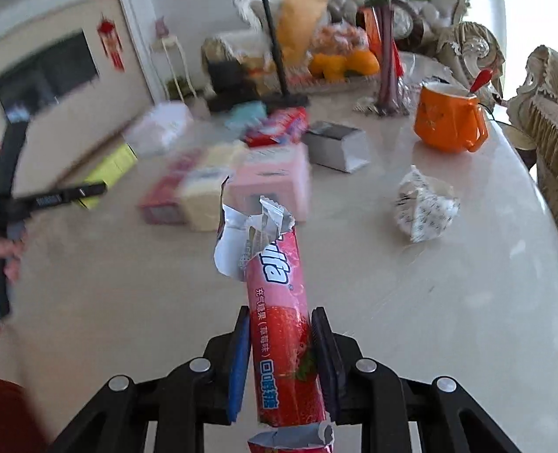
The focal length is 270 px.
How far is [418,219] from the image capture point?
0.182 m

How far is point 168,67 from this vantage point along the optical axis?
9.508 feet

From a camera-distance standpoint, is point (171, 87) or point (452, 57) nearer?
point (452, 57)

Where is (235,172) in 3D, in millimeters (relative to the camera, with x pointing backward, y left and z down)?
(-241, 40, -50)

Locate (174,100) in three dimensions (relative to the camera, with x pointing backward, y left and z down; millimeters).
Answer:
(-3206, 1420, -1754)

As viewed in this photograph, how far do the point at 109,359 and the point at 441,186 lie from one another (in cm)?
31.6

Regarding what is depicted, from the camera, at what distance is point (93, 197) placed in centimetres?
26.6

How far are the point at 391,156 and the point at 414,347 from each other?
0.795 feet

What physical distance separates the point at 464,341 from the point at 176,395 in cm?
16.8

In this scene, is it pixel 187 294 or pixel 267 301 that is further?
pixel 187 294

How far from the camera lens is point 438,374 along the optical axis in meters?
0.121

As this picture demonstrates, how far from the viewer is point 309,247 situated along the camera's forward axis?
0.221 m

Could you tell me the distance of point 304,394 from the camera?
0.085 metres

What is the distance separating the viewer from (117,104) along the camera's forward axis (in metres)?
2.654

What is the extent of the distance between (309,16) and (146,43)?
330.3 centimetres

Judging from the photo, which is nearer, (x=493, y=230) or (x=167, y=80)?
(x=493, y=230)

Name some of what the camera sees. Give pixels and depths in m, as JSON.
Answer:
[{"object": "orange mug", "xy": [448, 121], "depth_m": 0.263}, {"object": "torn red strawberry candy wrapper", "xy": [278, 309], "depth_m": 0.105}, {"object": "crumpled paper wad", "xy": [425, 208], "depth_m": 0.178}, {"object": "grey box", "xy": [337, 145], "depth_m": 0.275}]

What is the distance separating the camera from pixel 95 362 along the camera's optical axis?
0.544 feet
